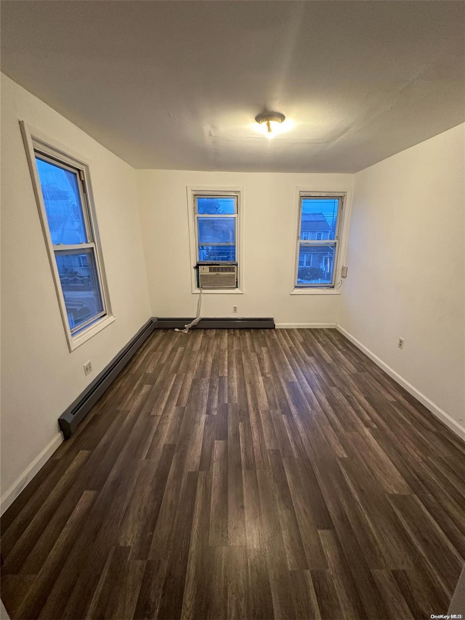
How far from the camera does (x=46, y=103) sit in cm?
164

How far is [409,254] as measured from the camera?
2354 mm

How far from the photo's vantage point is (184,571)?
1073 mm

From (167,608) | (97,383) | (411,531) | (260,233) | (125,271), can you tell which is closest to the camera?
(167,608)

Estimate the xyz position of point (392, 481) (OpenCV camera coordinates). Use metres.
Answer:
(1.03, 1.10, 1.47)

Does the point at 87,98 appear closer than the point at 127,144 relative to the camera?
Yes

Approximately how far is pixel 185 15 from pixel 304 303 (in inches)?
138

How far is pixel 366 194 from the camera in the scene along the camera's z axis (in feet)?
10.1

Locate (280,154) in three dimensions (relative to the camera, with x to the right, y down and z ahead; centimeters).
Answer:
(55, -178, 263)

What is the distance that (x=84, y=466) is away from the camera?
1.59 metres

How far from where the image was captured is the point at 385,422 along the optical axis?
6.44 feet

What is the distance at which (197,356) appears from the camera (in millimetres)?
3057

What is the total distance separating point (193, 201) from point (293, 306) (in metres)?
2.35

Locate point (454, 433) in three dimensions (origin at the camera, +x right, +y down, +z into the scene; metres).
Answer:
(1.79, 1.00, 1.85)

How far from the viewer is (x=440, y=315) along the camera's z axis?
201cm

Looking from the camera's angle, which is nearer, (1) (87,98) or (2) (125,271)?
(1) (87,98)

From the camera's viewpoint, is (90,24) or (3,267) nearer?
(90,24)

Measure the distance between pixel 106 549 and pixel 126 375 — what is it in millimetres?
1681

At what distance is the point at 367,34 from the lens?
1.06 meters

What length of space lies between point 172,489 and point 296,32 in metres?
2.52

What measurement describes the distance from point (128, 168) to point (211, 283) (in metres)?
1.96

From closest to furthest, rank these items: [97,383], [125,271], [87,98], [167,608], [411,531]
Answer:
[167,608] → [411,531] → [87,98] → [97,383] → [125,271]

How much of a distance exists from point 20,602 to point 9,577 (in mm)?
145
